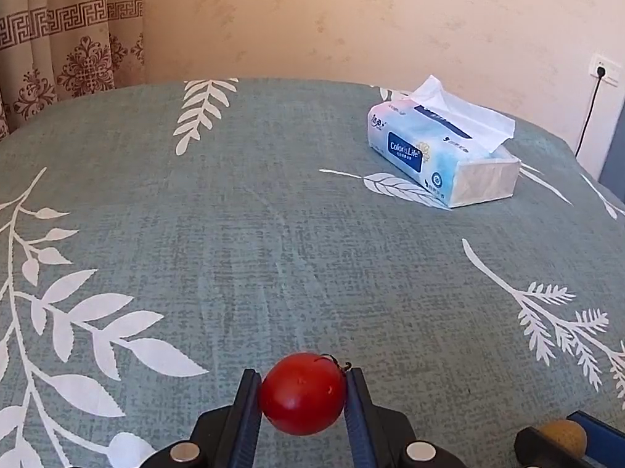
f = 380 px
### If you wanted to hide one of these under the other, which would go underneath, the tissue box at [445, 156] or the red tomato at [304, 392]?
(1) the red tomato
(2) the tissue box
(1)

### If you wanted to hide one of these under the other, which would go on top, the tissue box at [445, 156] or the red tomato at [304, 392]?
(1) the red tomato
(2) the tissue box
(2)

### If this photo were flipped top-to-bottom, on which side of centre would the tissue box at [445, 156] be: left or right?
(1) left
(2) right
(2)

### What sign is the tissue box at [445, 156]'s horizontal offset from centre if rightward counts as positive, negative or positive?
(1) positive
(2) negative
(1)

